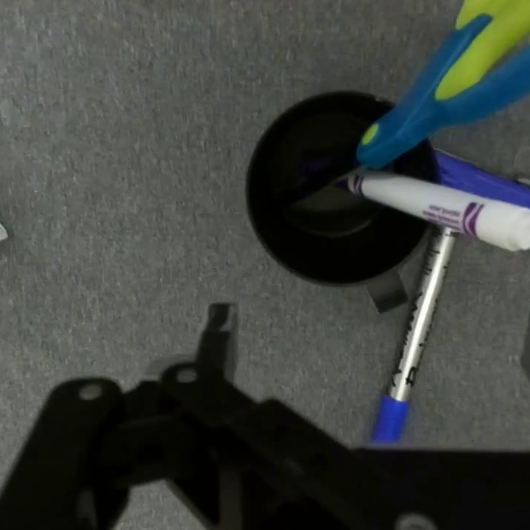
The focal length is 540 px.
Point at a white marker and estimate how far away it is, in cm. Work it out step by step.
Position in the image: (503, 223)
Endpoints: (439, 224), (449, 187)
Apparent span = sqrt((449 - 439)^2 + (224 - 187)^2) = 38 px
Actual span ≈ 1.4 cm
Depth = focal length * actual span / apparent span = 540 * 1.4 / 38 = 19.9 cm
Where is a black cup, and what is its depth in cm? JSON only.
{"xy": [342, 240], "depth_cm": 30.1}
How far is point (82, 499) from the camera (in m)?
0.08
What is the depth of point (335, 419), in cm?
37.9
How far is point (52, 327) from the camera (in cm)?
36.7
